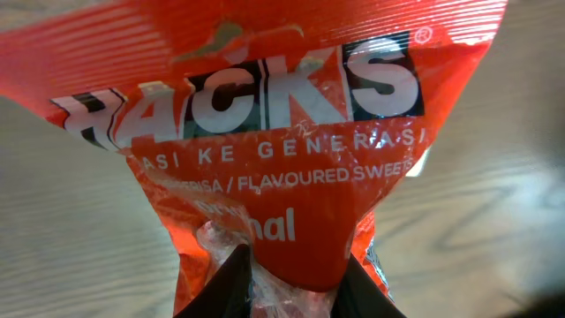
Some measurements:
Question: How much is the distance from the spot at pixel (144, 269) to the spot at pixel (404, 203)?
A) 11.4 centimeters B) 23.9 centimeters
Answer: B) 23.9 centimeters

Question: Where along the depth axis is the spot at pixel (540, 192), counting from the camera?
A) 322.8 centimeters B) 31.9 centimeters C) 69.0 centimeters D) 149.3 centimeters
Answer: B) 31.9 centimeters

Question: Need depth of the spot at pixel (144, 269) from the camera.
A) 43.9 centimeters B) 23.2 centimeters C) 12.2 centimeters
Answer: B) 23.2 centimeters

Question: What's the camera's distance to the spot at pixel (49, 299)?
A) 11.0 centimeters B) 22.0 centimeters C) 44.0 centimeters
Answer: B) 22.0 centimeters

